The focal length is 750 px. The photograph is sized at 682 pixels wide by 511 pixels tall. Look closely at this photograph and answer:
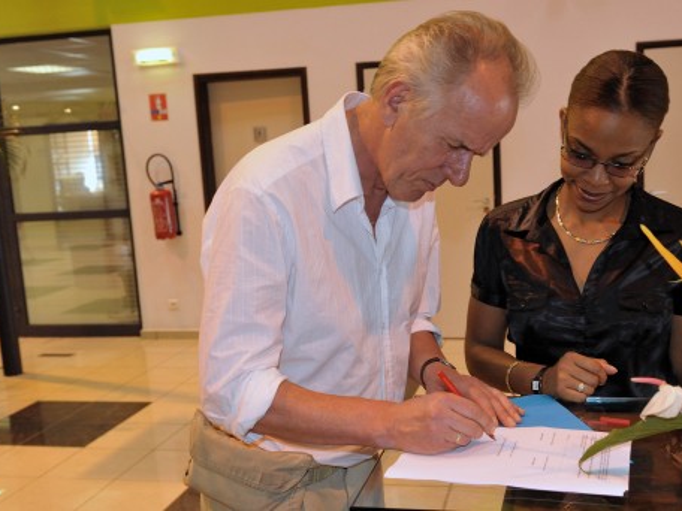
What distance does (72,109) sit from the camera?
702cm

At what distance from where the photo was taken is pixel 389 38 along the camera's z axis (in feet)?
19.6

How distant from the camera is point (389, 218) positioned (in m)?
1.54

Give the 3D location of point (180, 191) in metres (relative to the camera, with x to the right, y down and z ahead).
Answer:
(-1.41, -0.56, 6.70)

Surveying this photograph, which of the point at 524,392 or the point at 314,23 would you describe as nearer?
the point at 524,392

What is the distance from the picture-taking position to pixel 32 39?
22.8 feet

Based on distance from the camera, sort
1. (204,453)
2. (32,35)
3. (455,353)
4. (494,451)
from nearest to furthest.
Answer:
(494,451)
(204,453)
(455,353)
(32,35)

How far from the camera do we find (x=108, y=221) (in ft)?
23.5

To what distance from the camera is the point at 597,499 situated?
1.08m

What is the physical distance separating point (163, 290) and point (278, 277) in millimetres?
5850

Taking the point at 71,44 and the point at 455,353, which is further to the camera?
the point at 71,44

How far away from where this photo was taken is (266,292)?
4.08ft

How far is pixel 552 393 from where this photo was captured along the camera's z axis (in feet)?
5.06

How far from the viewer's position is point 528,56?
1.29 m

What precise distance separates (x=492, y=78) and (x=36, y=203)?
6.84m

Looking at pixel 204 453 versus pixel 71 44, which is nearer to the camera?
pixel 204 453

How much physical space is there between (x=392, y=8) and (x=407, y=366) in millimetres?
4859

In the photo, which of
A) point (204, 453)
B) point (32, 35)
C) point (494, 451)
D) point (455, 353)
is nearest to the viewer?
point (494, 451)

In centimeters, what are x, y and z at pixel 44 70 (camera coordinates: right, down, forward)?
(-270, -168, 703)

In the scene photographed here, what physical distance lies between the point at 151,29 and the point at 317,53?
1.50m

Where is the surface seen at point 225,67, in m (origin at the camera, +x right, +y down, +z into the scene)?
(-0.98, -1.59, 6.42)

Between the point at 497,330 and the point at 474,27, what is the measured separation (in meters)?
0.91

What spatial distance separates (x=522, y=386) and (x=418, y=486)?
0.59 metres
